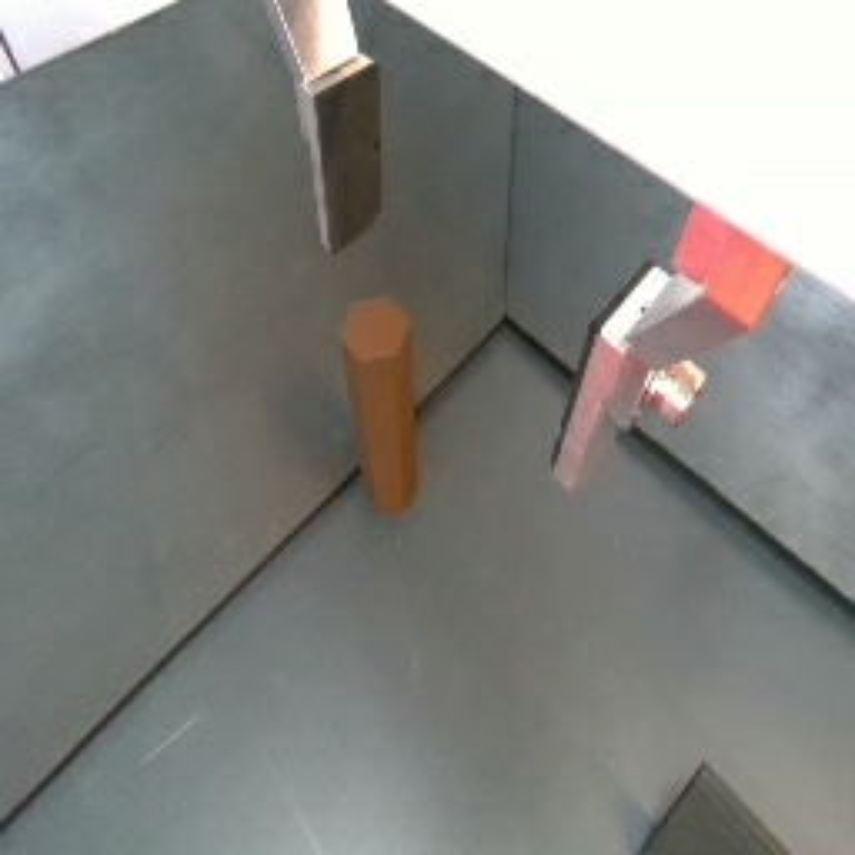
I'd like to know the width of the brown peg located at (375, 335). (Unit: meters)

0.030 m

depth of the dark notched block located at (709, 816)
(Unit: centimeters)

20.9 cm

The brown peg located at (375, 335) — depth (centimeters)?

24.0 cm

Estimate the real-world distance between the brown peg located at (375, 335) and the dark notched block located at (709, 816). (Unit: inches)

8.1 in

